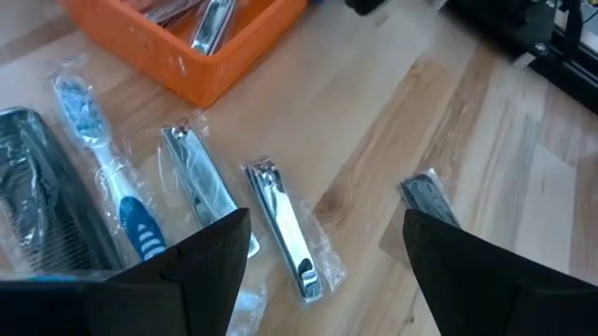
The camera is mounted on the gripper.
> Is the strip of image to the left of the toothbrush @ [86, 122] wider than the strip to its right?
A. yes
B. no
B. no
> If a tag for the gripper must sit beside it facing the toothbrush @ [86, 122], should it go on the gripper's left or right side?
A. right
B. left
B. left
